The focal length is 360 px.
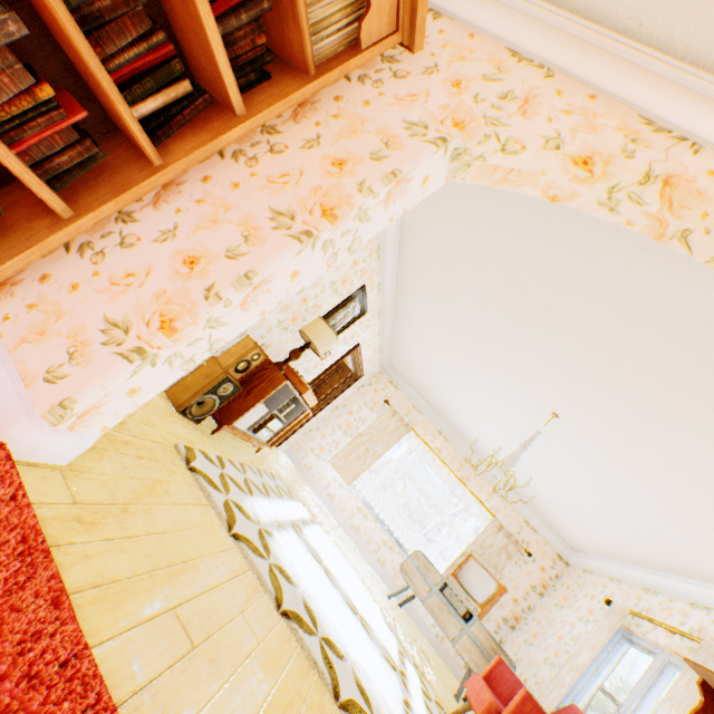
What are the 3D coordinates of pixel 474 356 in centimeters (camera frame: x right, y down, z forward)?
(166, -1, 504)

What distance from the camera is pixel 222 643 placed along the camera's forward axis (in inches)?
61.2

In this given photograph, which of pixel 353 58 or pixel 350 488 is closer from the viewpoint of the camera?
pixel 353 58

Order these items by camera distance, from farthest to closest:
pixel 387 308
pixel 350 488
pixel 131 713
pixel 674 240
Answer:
pixel 350 488, pixel 387 308, pixel 674 240, pixel 131 713

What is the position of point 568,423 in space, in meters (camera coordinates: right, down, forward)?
(2.53, 0.79, 4.27)

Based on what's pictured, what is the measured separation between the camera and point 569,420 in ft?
13.8

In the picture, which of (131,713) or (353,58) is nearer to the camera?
(131,713)

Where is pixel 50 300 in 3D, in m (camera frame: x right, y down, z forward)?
(-1.27, -0.23, 1.48)

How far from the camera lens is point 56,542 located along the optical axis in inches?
46.8

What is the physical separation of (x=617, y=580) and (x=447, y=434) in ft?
11.9

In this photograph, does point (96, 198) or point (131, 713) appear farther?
point (96, 198)

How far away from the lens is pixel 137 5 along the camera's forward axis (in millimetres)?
1196

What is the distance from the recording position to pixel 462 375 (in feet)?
19.0

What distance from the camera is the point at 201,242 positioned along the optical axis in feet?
5.10

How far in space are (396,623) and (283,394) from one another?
380cm

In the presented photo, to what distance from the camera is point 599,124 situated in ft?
5.52

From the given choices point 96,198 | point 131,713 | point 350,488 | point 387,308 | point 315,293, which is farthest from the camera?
point 350,488

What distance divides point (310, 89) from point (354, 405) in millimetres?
7194

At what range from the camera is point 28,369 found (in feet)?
4.48

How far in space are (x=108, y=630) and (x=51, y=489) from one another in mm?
557

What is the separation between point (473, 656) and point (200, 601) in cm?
545

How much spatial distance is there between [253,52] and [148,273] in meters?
1.05

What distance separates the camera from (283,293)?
1.69m
